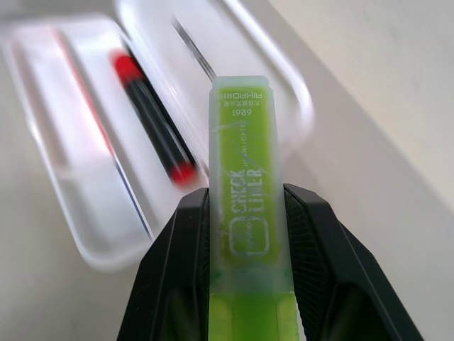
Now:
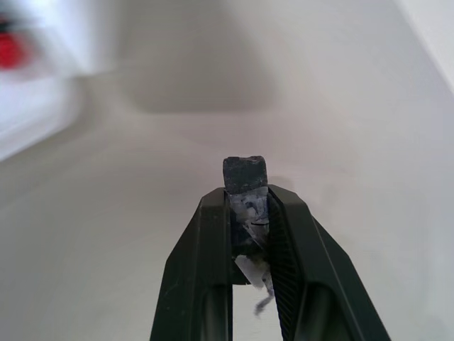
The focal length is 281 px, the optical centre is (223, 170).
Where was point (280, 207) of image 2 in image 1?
on the gripper
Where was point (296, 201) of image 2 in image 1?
on the gripper
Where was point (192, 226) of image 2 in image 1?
on the gripper
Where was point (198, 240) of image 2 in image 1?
on the gripper
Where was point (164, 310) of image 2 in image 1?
on the gripper
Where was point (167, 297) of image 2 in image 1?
on the gripper
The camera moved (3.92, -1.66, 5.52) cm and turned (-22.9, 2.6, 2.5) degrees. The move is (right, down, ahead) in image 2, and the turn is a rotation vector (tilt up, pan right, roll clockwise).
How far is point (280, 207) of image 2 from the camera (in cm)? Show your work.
Match in image 1: it moves with the camera, so can't triangulate
Estimated depth ≈ 7.6 cm
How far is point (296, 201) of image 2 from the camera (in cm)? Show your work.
Match in image 1: it moves with the camera, so can't triangulate
Estimated depth ≈ 7.8 cm
